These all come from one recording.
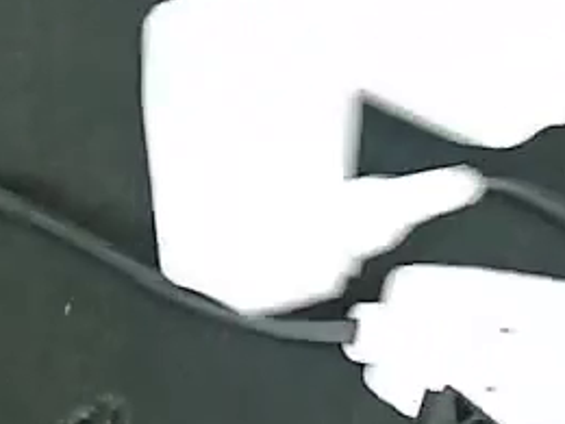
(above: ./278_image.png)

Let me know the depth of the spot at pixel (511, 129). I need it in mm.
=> 181
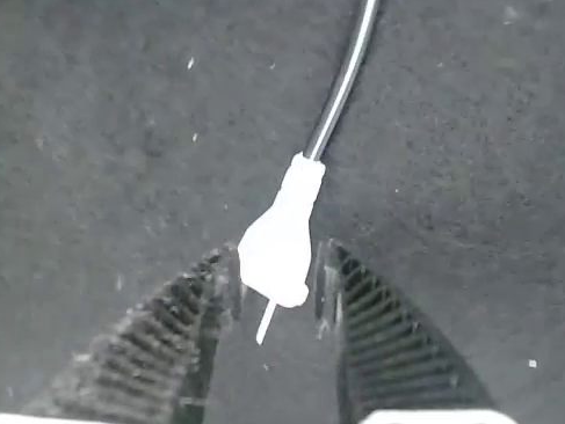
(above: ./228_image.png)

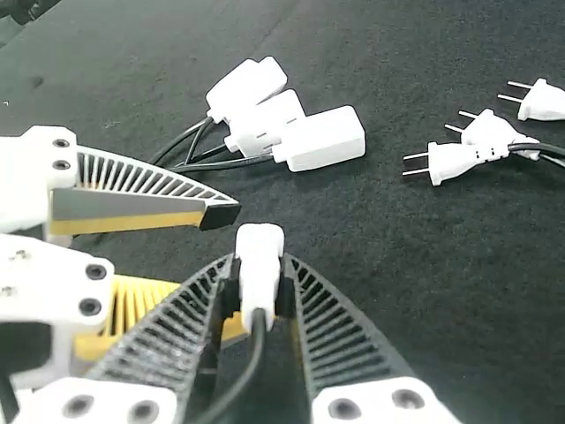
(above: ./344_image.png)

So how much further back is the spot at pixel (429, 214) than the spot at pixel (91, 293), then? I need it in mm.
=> 105
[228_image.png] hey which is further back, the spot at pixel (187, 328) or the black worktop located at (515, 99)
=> black worktop located at (515, 99)
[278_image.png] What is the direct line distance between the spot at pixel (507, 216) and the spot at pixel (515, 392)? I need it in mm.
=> 37
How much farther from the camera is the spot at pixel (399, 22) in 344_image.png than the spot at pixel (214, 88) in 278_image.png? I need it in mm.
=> 136
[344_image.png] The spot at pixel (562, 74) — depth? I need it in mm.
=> 226
